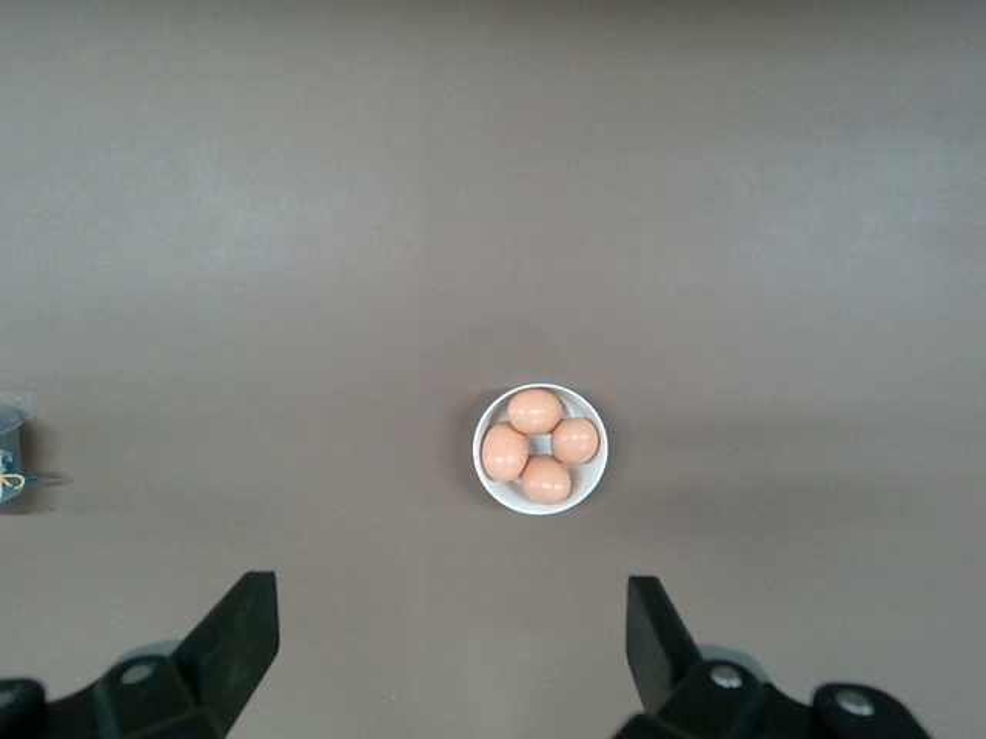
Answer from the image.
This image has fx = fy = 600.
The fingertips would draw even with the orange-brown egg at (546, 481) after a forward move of 0.37 m.
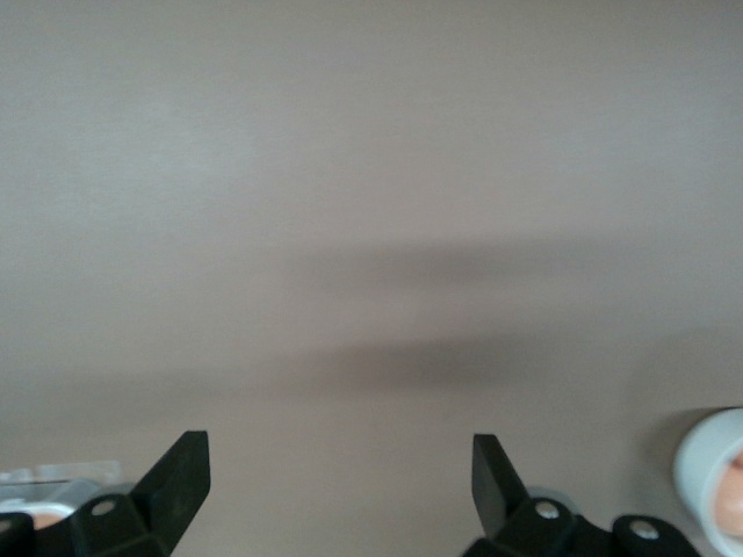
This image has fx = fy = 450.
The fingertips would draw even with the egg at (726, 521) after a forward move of 0.16 m.
